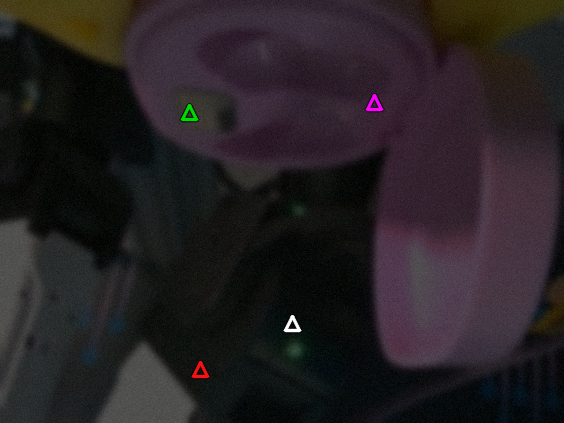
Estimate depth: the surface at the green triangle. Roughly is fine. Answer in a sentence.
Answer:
The depth is 9 centimetres.
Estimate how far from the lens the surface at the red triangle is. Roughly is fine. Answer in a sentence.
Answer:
It's about 23 centimetres away.
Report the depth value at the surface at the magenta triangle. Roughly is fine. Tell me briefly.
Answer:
Depth: 9 centimetres.
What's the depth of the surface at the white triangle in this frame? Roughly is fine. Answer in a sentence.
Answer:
The camera is 24 centimetres from the surface at the white triangle.
